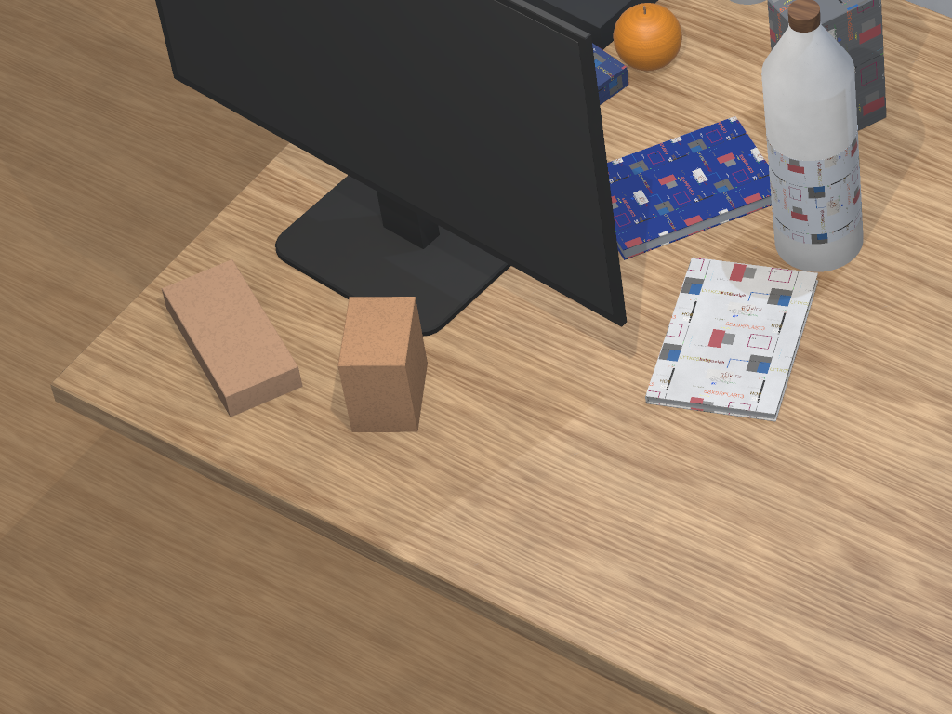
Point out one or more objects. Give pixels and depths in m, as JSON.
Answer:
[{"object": "monitor", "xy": [422, 140], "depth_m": 3.527}, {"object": "bottle", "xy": [813, 145], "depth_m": 3.487}]

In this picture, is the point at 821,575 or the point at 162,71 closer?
the point at 821,575

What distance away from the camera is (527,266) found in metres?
3.54

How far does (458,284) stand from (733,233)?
0.28m

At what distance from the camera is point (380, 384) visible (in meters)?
3.49

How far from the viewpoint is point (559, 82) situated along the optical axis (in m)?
3.29

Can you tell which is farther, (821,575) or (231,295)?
(231,295)

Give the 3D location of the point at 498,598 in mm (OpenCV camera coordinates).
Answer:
(21, 223, 3386)

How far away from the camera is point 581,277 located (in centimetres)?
348.4

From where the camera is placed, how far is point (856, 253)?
11.888ft

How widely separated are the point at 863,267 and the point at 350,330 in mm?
519

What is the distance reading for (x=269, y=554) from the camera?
14.771 ft

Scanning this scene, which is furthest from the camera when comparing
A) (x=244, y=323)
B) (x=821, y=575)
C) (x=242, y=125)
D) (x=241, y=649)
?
(x=242, y=125)

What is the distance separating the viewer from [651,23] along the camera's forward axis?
379.2cm

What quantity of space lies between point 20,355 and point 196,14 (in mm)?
1194

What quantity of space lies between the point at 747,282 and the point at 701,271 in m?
0.05

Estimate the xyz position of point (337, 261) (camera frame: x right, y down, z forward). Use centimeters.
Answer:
(-14.0, -9.6, 368.9)

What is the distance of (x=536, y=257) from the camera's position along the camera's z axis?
138.55 inches
